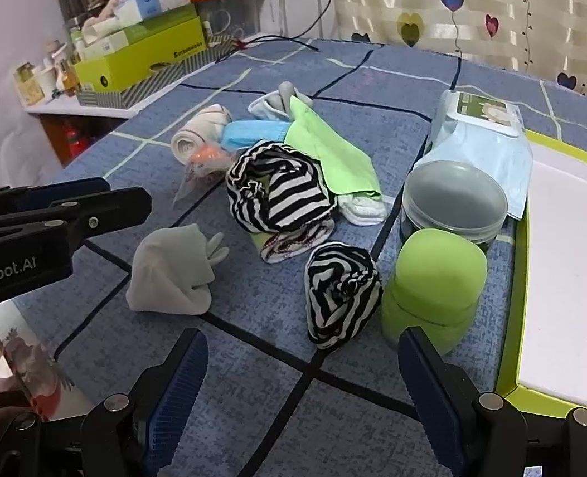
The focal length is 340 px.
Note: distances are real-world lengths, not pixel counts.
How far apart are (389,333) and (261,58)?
0.581 meters

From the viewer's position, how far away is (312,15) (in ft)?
2.426

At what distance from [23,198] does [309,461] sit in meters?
0.205

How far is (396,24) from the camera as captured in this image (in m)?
0.590

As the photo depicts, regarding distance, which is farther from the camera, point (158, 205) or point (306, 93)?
point (306, 93)

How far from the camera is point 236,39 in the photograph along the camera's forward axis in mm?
689

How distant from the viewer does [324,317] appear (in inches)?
7.64

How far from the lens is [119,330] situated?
0.220 meters

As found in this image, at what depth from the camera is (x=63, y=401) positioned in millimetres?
185

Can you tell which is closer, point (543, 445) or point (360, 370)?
point (543, 445)

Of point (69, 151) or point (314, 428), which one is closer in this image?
point (314, 428)

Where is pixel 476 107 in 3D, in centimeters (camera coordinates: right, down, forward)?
(16.0, -11.5, 25.4)

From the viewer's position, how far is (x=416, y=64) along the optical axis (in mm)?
513

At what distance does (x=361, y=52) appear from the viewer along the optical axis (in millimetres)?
575

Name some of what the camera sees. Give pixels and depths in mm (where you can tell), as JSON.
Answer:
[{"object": "light-green cloth", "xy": [335, 149], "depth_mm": 274}, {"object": "bigger striped cloth", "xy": [279, 193], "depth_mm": 226}, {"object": "clear plastic lid", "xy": [455, 199]}, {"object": "lime-green lidded jar", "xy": [435, 293], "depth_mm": 153}]

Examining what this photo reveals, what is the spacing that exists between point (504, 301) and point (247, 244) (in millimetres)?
198

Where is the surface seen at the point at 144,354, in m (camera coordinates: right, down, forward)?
(-0.101, 0.078, 0.206)

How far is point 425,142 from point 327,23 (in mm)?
577
